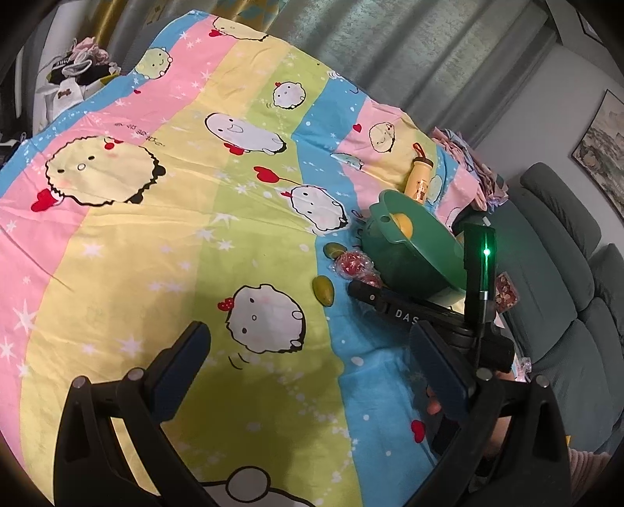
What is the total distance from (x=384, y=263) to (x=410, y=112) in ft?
3.73

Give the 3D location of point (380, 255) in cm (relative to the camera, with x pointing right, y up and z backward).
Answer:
(8.3, -0.1, -28.7)

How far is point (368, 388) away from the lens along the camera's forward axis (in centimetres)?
18.2

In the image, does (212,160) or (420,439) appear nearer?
(420,439)

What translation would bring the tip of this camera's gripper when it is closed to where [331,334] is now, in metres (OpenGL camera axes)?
(0.017, -0.038, -0.078)

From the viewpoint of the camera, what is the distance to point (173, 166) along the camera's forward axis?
234mm

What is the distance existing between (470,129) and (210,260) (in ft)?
5.42

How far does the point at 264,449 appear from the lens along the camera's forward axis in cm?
11.0

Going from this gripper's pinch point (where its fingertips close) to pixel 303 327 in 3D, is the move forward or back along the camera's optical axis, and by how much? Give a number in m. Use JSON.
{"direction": "forward", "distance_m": 0.068}

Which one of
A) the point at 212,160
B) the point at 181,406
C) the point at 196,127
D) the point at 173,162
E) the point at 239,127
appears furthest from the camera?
the point at 239,127

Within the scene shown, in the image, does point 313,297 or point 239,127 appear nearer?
point 313,297

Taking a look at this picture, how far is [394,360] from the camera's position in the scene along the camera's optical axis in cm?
21.8

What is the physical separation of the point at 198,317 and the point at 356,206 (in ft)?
1.10

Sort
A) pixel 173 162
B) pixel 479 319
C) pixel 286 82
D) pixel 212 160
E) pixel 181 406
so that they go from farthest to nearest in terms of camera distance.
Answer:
pixel 286 82, pixel 212 160, pixel 173 162, pixel 479 319, pixel 181 406

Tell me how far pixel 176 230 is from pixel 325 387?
0.18 m

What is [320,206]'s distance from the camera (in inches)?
13.81

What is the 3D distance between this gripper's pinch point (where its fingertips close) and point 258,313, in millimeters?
70

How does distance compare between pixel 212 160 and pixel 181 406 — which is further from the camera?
pixel 212 160

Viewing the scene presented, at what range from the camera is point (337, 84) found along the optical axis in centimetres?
50.0

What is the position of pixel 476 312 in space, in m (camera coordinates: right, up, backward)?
(0.122, -0.043, -0.144)

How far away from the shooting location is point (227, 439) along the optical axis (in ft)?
0.34

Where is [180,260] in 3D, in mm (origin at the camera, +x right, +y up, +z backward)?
(-108, -5, -175)

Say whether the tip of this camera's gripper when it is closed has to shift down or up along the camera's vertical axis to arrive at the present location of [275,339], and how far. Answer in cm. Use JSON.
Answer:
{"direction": "down", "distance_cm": 3.0}

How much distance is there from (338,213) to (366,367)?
0.779ft

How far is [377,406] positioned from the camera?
0.17 m

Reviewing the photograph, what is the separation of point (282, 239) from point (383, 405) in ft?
0.65

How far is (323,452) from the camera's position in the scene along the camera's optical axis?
12.4 centimetres
